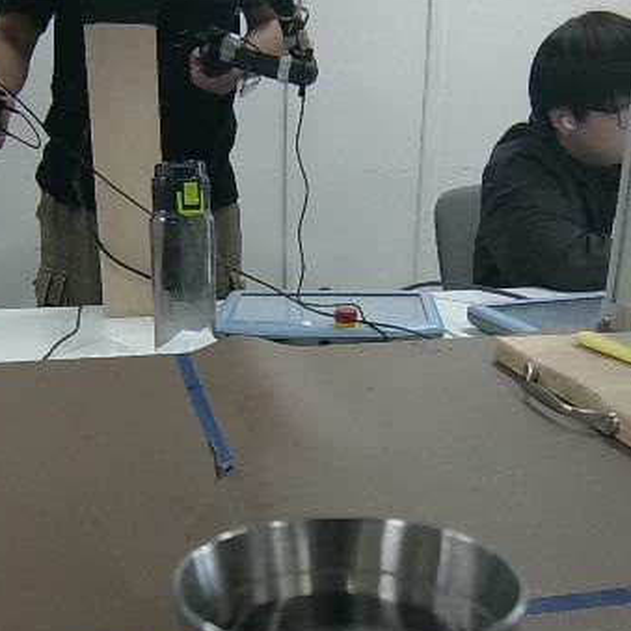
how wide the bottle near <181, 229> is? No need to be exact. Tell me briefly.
Probably around 7 centimetres.

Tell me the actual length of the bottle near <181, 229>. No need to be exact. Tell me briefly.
Estimated 17 centimetres.

